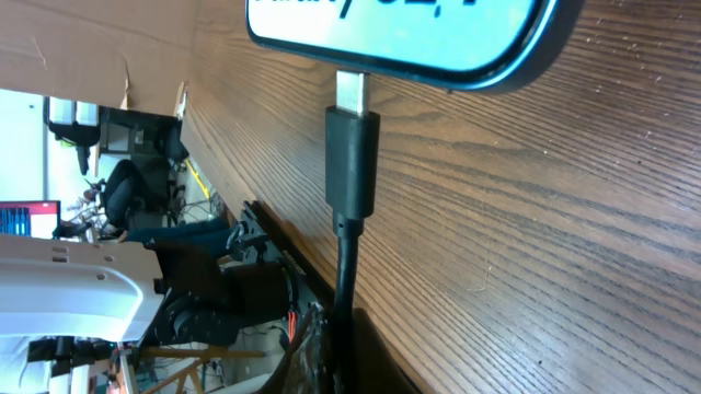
What's farther from the viewpoint: the point at (x=27, y=217) or the point at (x=33, y=242)?

point at (x=27, y=217)

Where along the depth axis is the point at (x=585, y=356), counting from the camera, in mm? Number only.

197

Are the camera and the point at (x=502, y=252) separated by more than 400 millimetres? True or false?

false

Can you see whether the point at (x=24, y=123) or the point at (x=90, y=27) is farther from the camera?

point at (x=24, y=123)

Depth to the point at (x=659, y=266), please. Use mm. Number only.

173

Roughly how far is the point at (x=502, y=252) from the point at (x=90, y=27) in the actual scene, in mm? Number only.

743

